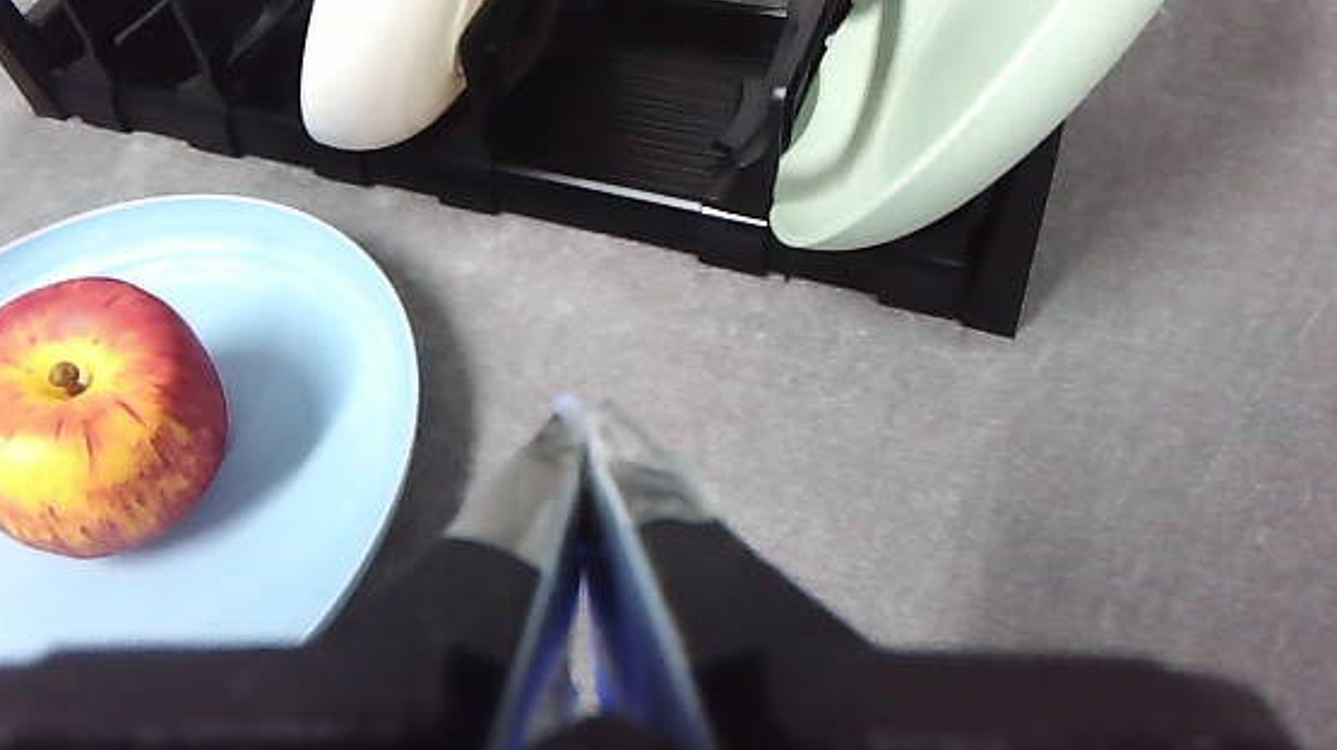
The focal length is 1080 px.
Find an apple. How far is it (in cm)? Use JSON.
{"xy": [82, 417], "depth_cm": 28.1}
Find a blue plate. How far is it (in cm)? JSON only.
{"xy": [316, 376], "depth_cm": 35.0}
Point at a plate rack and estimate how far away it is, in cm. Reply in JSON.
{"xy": [616, 123], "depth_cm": 41.3}
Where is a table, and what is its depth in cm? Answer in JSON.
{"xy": [1148, 448], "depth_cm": 30.2}
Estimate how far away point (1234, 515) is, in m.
0.287
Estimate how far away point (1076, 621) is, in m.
0.276
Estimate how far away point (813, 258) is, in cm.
34.8
